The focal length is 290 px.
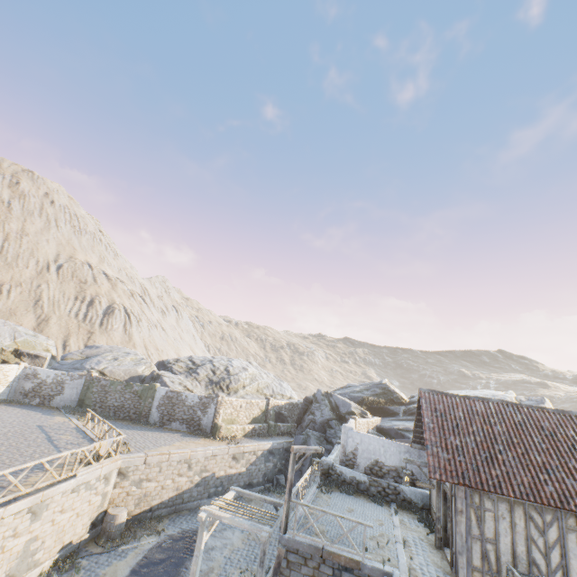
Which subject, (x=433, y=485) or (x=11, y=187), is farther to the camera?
(x=11, y=187)

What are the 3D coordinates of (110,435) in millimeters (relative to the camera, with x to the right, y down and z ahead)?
(-12180, 10021, 19734)

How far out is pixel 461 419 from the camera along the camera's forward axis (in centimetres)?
1242

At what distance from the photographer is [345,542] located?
11.0 m

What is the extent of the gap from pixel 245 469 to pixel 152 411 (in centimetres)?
933

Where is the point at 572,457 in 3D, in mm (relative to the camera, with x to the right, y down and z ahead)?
(10530, 6258, 10680)

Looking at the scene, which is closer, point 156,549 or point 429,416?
point 429,416

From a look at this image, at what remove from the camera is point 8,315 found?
141ft

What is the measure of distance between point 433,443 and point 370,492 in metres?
6.86

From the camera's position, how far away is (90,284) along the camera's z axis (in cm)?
6053

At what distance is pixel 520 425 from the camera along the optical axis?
11930mm

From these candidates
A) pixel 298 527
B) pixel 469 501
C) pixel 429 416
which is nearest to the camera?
pixel 469 501

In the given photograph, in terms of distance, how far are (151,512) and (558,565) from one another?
18.5 m

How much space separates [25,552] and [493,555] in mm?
16785

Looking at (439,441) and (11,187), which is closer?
(439,441)

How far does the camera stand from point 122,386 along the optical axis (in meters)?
25.5

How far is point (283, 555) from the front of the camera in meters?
10.7

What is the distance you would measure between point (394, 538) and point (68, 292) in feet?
208

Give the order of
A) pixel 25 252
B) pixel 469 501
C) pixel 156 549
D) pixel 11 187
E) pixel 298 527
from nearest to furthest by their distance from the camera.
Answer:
pixel 469 501 → pixel 298 527 → pixel 156 549 → pixel 25 252 → pixel 11 187

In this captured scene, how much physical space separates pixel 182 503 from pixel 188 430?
6.26 m

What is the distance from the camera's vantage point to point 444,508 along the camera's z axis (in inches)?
466

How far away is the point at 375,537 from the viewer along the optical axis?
38.3ft

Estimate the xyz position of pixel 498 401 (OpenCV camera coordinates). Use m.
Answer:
(9.46, 5.11, 13.02)
